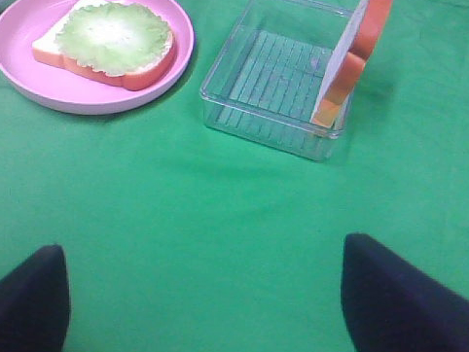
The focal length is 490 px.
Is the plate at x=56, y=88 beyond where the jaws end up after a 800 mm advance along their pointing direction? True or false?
false
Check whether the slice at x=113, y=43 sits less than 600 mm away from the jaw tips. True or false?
true
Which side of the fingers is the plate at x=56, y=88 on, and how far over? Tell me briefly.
Looks like 134 mm to the left.
